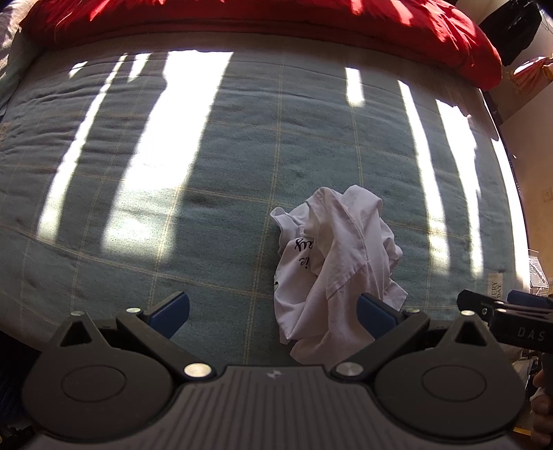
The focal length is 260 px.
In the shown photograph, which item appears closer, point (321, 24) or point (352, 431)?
point (352, 431)

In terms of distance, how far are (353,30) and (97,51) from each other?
0.753 metres

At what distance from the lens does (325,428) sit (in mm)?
41

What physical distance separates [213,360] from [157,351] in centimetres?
32.5

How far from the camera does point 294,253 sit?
355 mm

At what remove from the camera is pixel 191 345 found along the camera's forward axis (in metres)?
0.350

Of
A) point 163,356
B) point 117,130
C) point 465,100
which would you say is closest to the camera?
point 163,356

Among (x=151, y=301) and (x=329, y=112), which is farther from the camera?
(x=329, y=112)

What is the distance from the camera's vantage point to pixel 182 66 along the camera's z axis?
0.490 metres

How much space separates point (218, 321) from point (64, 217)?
352 millimetres

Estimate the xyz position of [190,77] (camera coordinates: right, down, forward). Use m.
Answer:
(-0.186, -0.352, 0.483)

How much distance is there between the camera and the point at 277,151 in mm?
444

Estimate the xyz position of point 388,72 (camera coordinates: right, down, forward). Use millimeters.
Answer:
(314, -440, 552)

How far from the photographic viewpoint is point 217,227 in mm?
400

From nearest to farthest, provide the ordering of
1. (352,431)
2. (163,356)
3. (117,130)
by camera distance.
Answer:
(352,431)
(163,356)
(117,130)

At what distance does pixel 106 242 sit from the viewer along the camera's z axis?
14.65 inches

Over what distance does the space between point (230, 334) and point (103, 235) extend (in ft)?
0.889

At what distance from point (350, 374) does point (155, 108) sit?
55.9 centimetres

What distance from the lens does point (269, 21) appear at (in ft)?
1.719

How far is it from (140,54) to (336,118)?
1.756ft

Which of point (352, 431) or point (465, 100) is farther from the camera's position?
point (465, 100)

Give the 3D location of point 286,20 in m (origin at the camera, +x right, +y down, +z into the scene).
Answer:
(0.036, -0.574, 0.522)

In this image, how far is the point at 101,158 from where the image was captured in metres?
0.409
